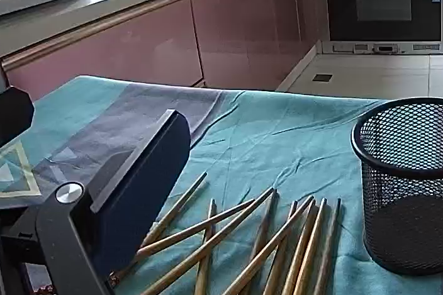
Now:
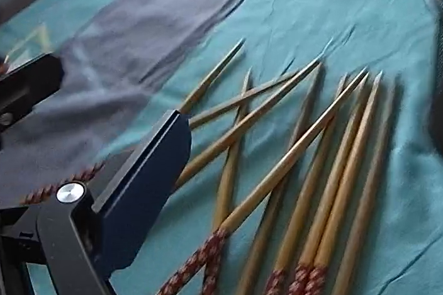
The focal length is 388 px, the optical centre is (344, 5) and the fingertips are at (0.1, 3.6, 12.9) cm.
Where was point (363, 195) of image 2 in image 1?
[314, 294]
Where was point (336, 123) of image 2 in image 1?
[288, 240]
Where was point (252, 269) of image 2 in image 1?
out of view
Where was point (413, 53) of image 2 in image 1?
[353, 179]
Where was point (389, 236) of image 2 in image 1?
out of view
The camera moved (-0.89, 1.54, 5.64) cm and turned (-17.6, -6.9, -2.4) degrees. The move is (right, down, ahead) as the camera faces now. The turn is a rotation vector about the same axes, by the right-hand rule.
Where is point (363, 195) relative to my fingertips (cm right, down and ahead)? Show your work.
Match in image 1: (314, 294)
Lens distortion: too large to triangulate
Depth: about 18.7 cm
Right of the camera: about 1.0 cm
Down from the camera: about 10.0 cm
From the fingertips = (right, down, depth) - fingertips = (1.0, 10.0, 18.7) - (0.1, 3.6, 12.9) = (0.9, 6.4, 5.8) cm
Is that point where the fingertips would close? no
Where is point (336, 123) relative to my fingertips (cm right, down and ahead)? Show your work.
Match in image 1: (288, 240)
Lens distortion: too large to triangulate
Depth: about 23.6 cm
Right of the camera: about -0.5 cm
Down from the camera: about 7.4 cm
From the fingertips = (right, down, depth) - fingertips = (-0.5, 7.4, 23.6) - (0.1, 3.6, 12.9) = (-0.6, 3.8, 10.7) cm
Is that point where the fingertips would close? no
